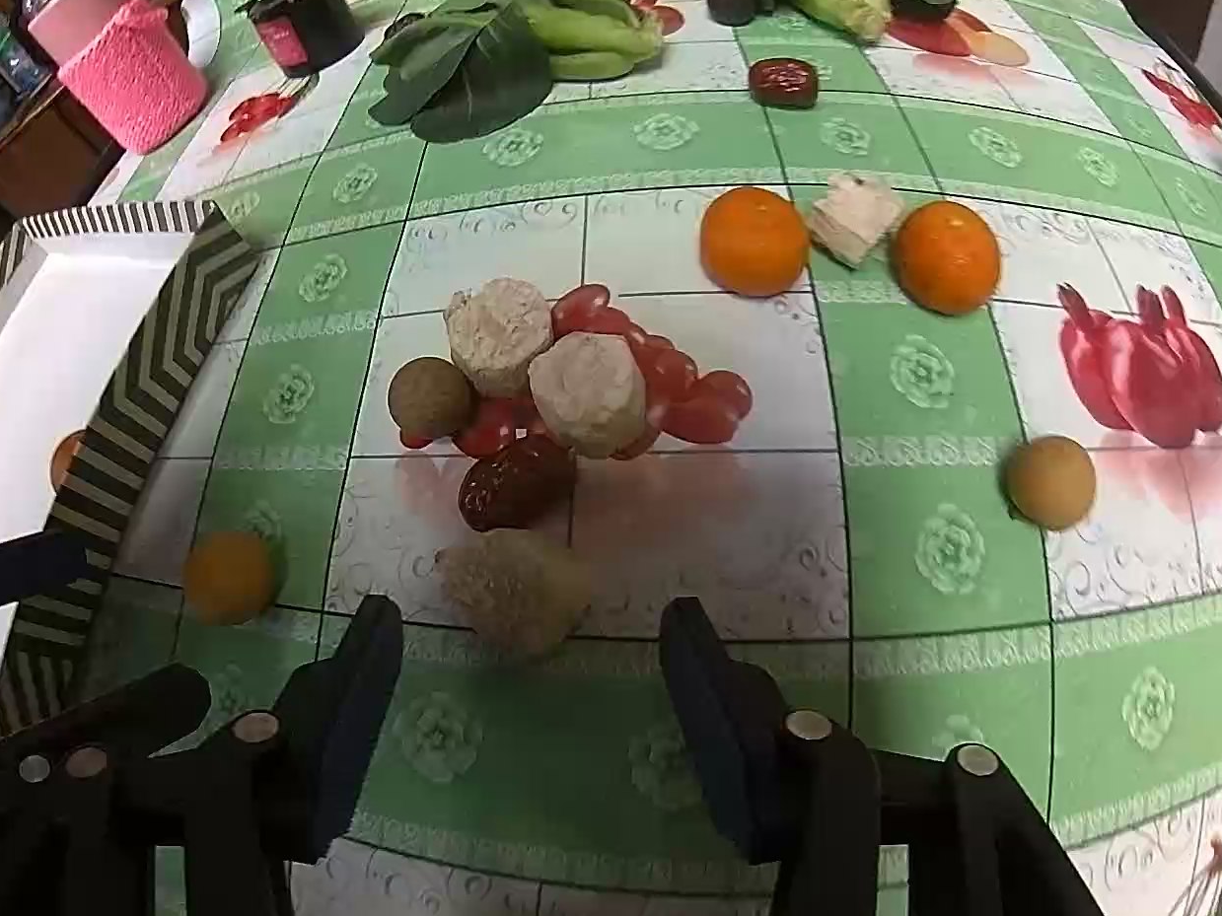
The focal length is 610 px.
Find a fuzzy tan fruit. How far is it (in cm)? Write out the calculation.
Location: (516, 592)
Edge pixels: (469, 540), (568, 636)
Apparent span = sqrt((568 - 469)**2 + (636 - 540)**2) = 138 px
Real span ~ 3.0 cm
Depth = focal length * real span / apparent span = 610 * 3.0 / 138 = 13.3 cm
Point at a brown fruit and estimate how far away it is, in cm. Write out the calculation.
Location: (429, 394)
Edge pixels: (391, 418), (468, 380)
Apparent span = sqrt((468 - 391)**2 + (418 - 380)**2) = 86 px
Real span ~ 2.3 cm
Depth = focal length * real span / apparent span = 610 * 2.3 / 86 = 16.3 cm
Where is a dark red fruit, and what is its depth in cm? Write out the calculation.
Location: (516, 482)
Edge pixels: (462, 516), (572, 456)
Apparent span = sqrt((572 - 462)**2 + (516 - 456)**2) = 125 px
Real span ~ 3.0 cm
Depth = focal length * real span / apparent span = 610 * 3.0 / 125 = 14.6 cm
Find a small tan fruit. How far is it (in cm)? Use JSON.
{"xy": [1049, 482], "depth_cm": 10.3}
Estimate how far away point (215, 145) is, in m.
0.30
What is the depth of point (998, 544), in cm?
11.7
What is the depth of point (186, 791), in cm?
6.3
